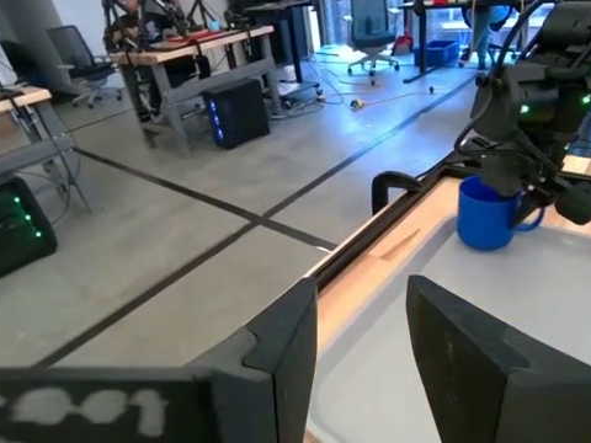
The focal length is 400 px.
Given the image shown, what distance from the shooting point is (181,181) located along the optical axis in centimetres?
313.8

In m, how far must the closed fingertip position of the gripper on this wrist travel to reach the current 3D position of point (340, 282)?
0.481

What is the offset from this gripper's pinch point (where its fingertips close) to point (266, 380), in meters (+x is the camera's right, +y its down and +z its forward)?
(-0.023, 0.002, -0.052)

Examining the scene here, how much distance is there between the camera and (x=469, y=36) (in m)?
4.374

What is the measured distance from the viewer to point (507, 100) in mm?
388

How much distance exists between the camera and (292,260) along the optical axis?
204.4cm

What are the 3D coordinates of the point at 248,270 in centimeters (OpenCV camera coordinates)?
(-23.4, 24.5, 203.6)

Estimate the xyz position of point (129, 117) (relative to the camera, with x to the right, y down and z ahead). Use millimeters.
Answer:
(-2023, -1279, 5081)

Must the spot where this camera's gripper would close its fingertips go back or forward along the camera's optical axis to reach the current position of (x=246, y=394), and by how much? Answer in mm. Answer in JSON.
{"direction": "back", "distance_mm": 64}

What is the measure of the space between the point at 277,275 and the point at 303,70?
3.859 m

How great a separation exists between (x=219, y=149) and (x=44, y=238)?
1.584 m

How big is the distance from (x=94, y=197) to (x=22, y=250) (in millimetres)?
726

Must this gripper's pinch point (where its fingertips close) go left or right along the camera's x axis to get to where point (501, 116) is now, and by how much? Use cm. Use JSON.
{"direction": "right", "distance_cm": 19.6}

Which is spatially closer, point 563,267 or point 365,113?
point 563,267

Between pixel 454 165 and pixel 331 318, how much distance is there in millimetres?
457

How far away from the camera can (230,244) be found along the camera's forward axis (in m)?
2.279

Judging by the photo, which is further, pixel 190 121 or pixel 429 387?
pixel 190 121

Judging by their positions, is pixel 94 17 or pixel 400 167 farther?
pixel 94 17

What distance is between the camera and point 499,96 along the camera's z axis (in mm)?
399

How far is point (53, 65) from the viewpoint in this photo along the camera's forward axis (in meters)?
5.030

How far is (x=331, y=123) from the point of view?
12.351 feet

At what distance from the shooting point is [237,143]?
3646 mm

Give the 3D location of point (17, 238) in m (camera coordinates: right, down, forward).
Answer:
(-1.593, 0.097, 2.419)

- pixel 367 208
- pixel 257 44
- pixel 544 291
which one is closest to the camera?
pixel 544 291

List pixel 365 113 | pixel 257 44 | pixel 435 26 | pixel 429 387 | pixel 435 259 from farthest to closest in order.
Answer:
pixel 435 26
pixel 257 44
pixel 365 113
pixel 435 259
pixel 429 387

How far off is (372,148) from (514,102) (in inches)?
110.82

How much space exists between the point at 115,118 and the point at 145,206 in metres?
2.810
